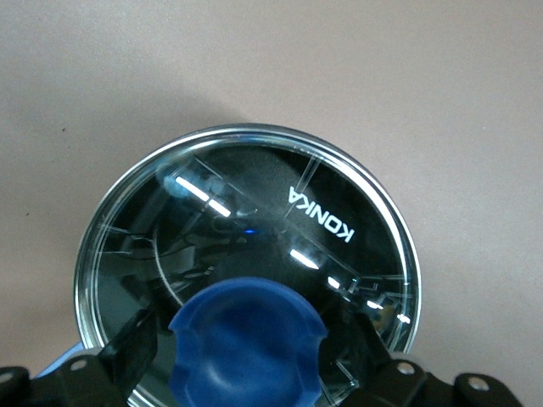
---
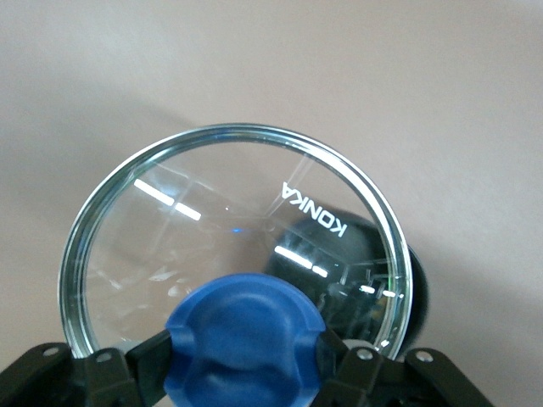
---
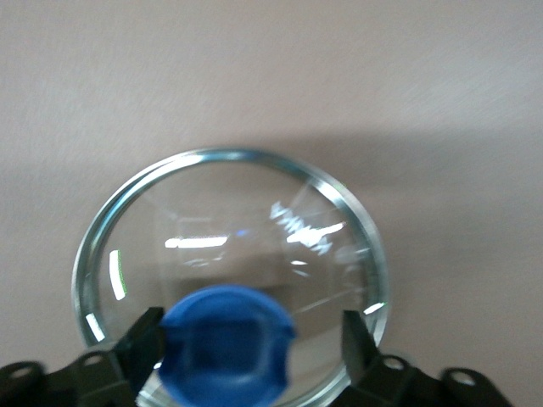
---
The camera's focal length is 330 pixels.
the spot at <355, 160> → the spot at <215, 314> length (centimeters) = 10.6
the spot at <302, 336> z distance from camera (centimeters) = 19.6
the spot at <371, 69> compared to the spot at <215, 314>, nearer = spot at <215, 314>
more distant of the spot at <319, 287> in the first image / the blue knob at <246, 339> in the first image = spot at <319, 287> in the first image
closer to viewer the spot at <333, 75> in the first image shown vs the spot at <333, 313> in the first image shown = spot at <333, 313> in the first image shown
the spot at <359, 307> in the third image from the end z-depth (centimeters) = 18.8
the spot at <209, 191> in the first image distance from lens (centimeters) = 18.5
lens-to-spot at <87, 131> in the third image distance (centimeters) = 16.8
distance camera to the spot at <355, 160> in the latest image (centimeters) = 17.8
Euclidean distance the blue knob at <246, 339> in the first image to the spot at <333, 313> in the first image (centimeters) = 8.4
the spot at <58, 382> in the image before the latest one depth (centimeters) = 9.7
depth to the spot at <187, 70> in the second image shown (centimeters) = 36.9
